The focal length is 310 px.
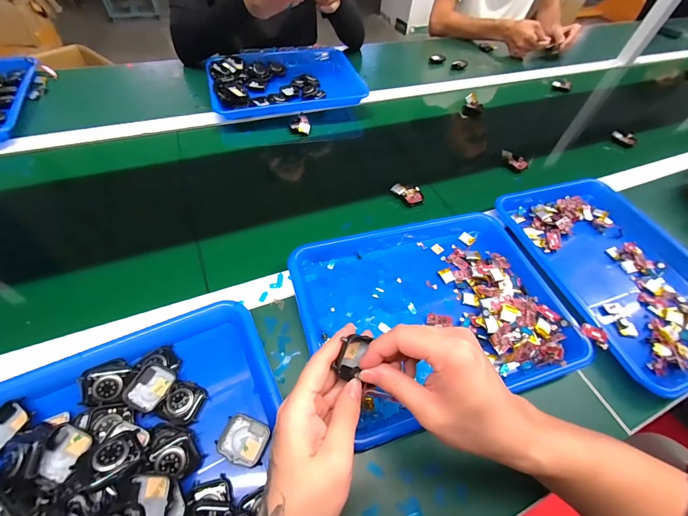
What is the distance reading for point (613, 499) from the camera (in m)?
0.240

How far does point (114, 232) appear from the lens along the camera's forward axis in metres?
0.901

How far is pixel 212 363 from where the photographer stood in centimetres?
35.0

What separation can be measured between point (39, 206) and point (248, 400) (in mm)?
804

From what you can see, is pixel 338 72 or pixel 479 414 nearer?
pixel 479 414

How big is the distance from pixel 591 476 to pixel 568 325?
20.0 cm

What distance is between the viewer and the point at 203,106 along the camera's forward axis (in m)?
0.657

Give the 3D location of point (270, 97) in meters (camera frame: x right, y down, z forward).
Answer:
(-0.153, -0.335, 0.644)

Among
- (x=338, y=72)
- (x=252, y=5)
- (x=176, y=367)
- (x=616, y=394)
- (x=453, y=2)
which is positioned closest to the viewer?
(x=176, y=367)

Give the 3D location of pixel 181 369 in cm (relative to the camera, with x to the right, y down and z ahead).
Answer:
(-18.0, 12.3, 34.1)

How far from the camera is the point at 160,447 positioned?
28.2cm

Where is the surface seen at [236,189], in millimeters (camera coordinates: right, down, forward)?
(-377, -242, 1085)

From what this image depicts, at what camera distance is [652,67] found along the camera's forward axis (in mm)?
1587

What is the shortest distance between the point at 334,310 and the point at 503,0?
1247 millimetres

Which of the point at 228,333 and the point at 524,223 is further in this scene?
the point at 524,223

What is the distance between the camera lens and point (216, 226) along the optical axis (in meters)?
1.092

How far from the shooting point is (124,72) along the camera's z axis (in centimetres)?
72.0

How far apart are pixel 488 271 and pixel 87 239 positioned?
100.3 cm

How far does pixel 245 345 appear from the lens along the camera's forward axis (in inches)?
13.98

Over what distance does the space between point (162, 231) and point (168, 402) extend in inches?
32.59

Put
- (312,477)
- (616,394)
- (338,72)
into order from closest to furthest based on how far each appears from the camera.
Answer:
(312,477) < (616,394) < (338,72)

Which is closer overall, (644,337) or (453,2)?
(644,337)

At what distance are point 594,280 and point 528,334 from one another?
0.613 ft
